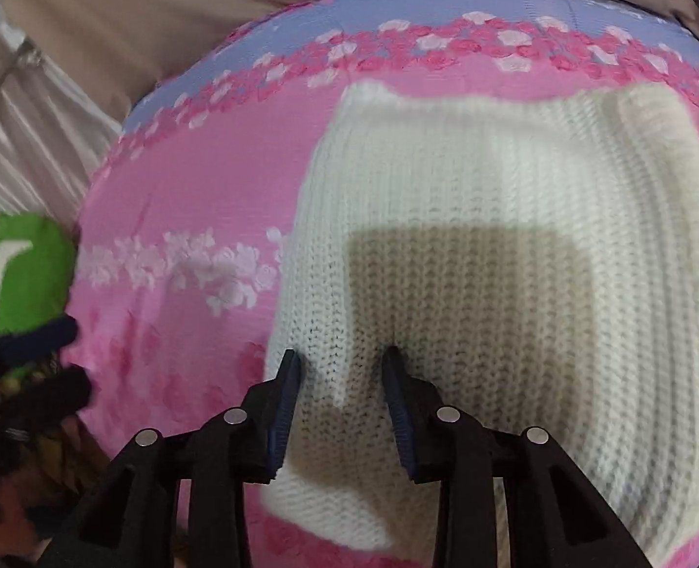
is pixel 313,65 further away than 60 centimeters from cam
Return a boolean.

False

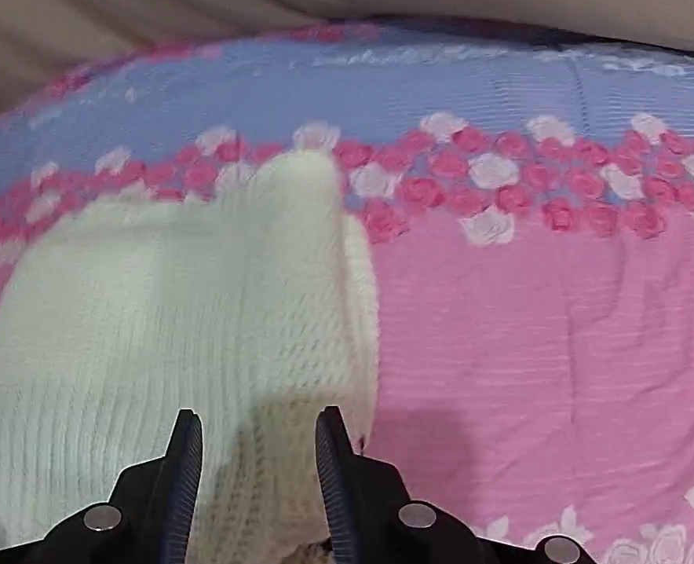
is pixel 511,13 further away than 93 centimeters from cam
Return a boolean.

False

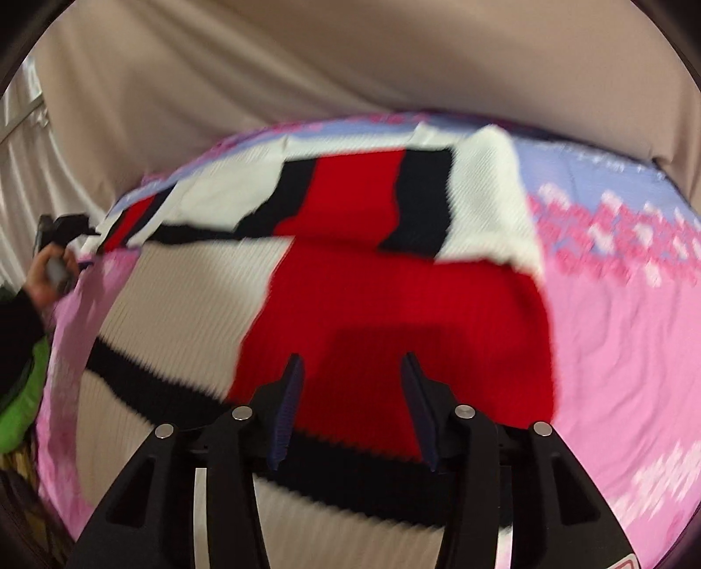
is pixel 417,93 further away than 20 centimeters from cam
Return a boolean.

True

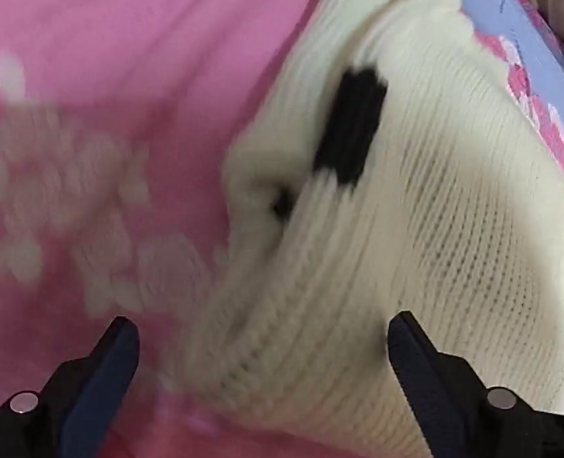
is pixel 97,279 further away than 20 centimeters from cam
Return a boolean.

False

